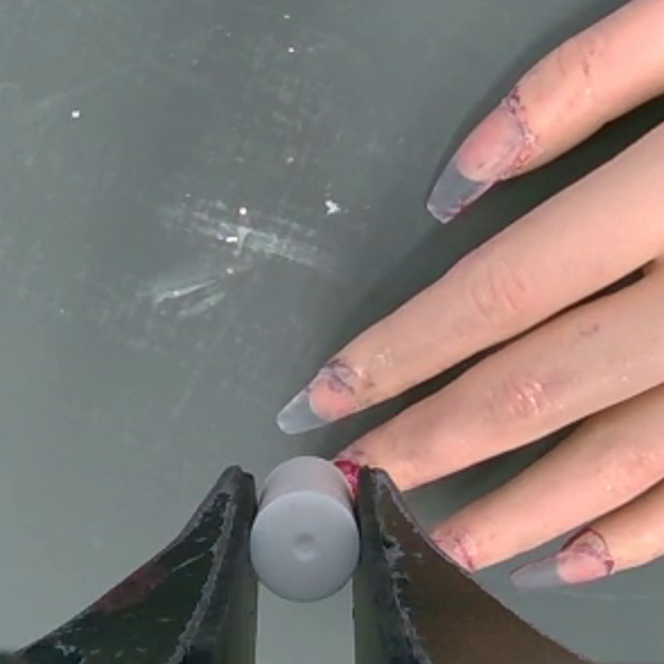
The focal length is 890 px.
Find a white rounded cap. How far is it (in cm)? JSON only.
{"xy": [306, 534], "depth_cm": 11.7}
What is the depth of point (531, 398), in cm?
15.7
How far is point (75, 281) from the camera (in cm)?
18.7
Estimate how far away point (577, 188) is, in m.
0.151
